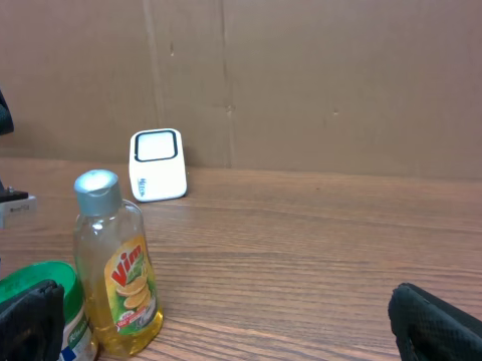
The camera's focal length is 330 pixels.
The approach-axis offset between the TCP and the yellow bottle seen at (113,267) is one hundred twenty-five millimetres.
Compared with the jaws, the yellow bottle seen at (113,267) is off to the left.
